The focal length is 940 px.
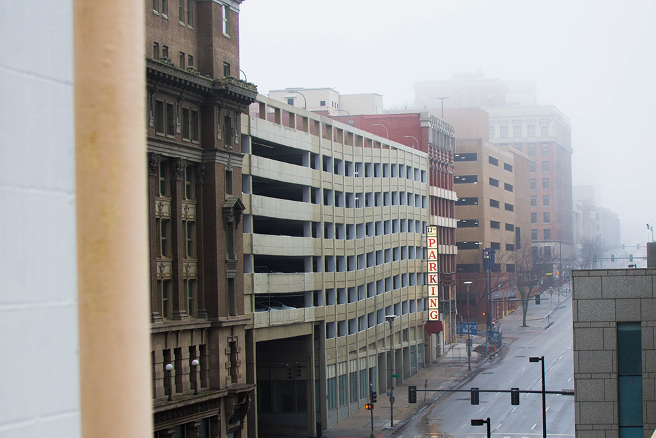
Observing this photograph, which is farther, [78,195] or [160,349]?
[160,349]

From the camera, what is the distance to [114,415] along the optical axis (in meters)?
3.78

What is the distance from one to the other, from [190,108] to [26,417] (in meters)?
51.8

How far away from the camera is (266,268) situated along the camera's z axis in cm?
6882

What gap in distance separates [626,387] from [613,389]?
0.44 meters

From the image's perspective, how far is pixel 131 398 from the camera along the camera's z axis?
3.82 metres

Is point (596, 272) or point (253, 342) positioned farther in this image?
point (253, 342)

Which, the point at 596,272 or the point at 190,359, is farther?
the point at 190,359

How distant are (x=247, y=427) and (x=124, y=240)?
58925 millimetres

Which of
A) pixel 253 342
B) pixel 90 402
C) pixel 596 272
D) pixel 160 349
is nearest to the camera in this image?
pixel 90 402

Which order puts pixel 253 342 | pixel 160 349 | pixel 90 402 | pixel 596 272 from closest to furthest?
1. pixel 90 402
2. pixel 596 272
3. pixel 160 349
4. pixel 253 342

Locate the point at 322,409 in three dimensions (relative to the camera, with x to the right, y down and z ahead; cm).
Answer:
(-42, 1481, 7298)

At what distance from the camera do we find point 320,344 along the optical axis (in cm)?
7352

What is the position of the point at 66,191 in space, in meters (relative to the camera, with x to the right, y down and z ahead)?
(-1.37, -0.14, 5.21)

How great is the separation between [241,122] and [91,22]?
193ft

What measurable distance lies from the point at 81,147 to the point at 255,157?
60440mm

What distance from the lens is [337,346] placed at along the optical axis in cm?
7666

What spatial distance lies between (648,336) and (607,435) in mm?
3565

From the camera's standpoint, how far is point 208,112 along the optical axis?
186ft

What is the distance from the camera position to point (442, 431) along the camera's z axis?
7020 centimetres

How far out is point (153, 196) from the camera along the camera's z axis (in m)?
52.6

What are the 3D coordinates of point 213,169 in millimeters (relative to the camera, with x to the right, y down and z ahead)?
(-6600, -2848, 56578)

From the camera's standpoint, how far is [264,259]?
70.2 meters
